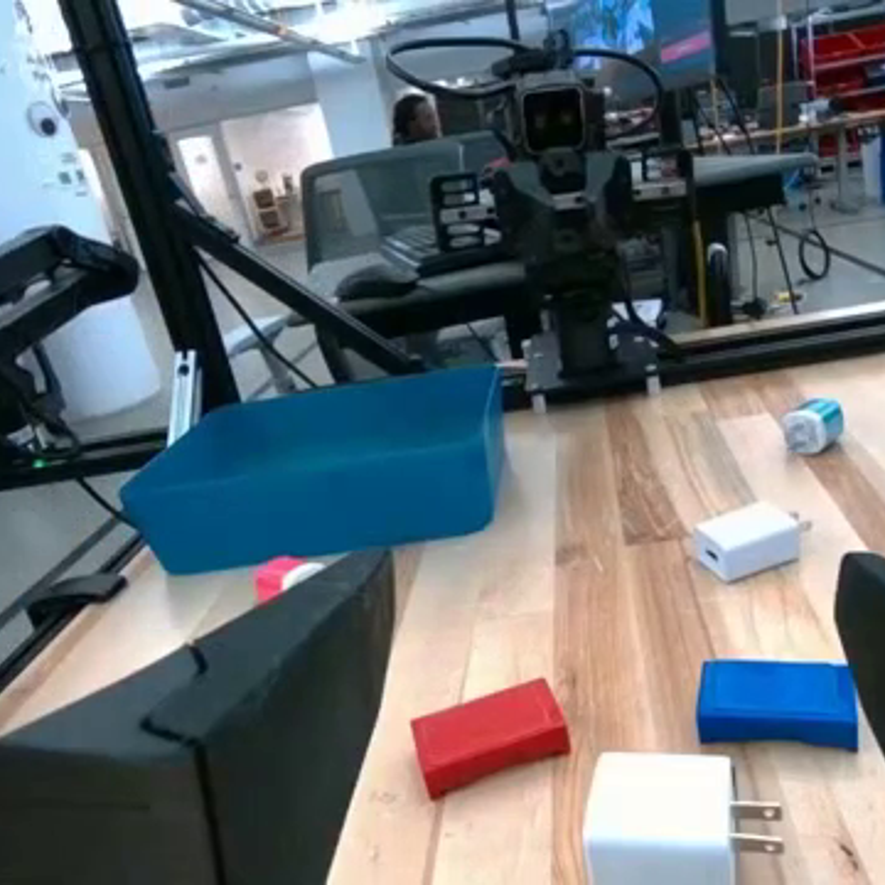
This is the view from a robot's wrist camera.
- If you cropped inward from the left edge of this photo, which would be cut off first, the red block at (497, 733) or the white plug block at (748, 539)?
- The red block
- Is it false or true that the white plug block at (748, 539) lies on the side of the red block at (497, 733) opposite the left?
- True
